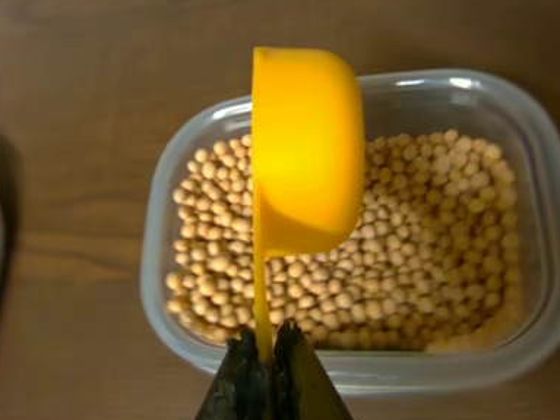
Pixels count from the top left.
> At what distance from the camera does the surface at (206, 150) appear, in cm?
about 21.6 cm
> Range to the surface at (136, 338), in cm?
about 26.5 cm
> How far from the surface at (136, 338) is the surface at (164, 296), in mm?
about 92 mm
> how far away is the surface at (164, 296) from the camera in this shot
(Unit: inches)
about 7.5 in
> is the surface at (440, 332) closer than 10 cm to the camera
no
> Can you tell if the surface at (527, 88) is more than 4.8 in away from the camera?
yes
